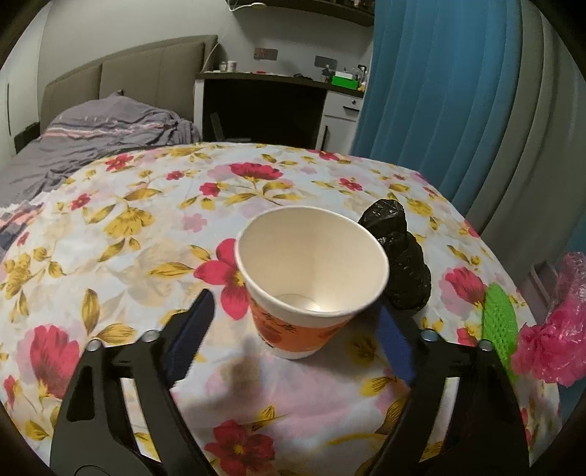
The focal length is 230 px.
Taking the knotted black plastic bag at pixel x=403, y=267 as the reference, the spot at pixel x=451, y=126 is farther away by 13.8 inches.
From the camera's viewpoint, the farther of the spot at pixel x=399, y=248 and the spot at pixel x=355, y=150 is the spot at pixel x=355, y=150.
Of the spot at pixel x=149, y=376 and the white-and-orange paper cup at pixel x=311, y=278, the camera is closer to the spot at pixel x=149, y=376.
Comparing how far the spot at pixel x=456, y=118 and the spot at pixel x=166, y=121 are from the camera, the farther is the spot at pixel x=166, y=121.
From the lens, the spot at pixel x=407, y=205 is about 13.1 inches away.
